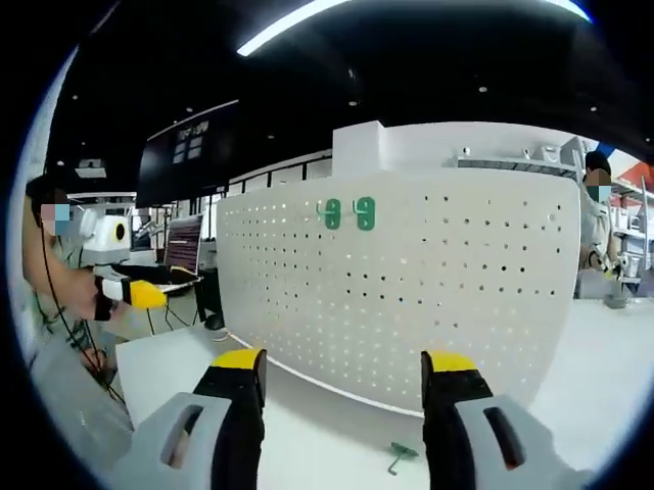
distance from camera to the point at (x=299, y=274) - 355 mm.
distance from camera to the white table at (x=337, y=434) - 235 mm.
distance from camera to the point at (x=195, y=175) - 610 mm.
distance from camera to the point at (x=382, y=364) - 290 mm.
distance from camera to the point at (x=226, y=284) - 494 mm.
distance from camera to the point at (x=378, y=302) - 287 mm.
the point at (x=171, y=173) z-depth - 628 mm.
